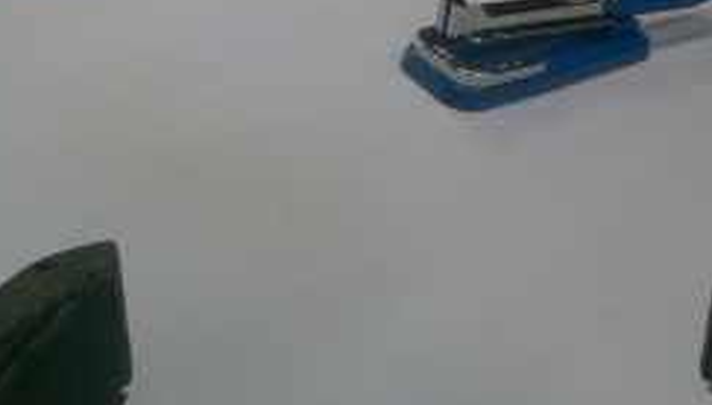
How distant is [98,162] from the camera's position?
245 millimetres

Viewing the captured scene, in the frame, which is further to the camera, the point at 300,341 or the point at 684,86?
the point at 684,86

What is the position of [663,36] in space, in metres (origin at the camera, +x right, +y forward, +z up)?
(0.177, 0.369, 0.095)

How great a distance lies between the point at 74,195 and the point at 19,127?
5.4 centimetres

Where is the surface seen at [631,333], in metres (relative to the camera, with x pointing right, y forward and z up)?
(0.086, 0.198, -0.041)

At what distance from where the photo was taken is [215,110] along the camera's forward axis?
10.99 inches

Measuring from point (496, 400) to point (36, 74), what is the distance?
0.809 feet

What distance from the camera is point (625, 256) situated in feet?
0.735

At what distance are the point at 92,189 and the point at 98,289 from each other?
166 millimetres

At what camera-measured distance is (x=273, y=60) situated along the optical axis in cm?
31.7

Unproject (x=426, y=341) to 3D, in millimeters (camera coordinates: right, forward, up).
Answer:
(21, 190, -42)

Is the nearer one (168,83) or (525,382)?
(525,382)

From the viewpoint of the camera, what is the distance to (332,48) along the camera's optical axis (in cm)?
33.0

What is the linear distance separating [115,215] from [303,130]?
86mm

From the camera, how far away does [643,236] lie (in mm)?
233

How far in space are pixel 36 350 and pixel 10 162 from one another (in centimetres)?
20.1

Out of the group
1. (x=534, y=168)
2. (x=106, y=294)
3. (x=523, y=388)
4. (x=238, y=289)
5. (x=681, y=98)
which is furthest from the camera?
(x=681, y=98)

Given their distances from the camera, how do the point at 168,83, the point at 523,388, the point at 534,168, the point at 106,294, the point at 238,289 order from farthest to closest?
the point at 168,83, the point at 534,168, the point at 238,289, the point at 523,388, the point at 106,294

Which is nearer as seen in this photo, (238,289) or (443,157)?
(238,289)

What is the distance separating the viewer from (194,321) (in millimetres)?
189

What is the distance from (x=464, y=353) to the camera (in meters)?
0.187

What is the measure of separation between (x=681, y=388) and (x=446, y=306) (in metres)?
0.071

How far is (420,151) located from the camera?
0.869ft
